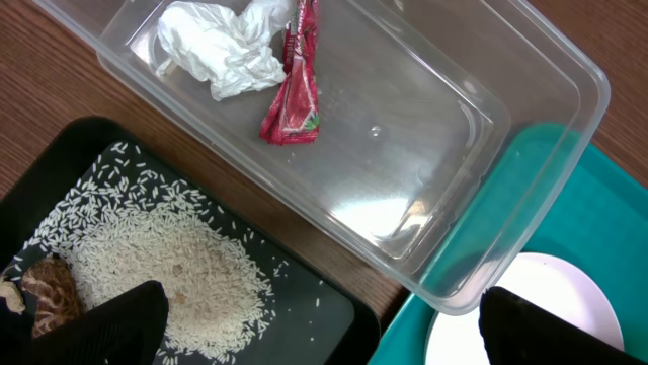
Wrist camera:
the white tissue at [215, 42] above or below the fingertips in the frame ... above
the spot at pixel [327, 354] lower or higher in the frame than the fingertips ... lower
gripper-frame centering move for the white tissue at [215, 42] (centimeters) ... left 7, up 6
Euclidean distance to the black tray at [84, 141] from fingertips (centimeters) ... 24
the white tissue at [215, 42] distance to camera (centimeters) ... 22
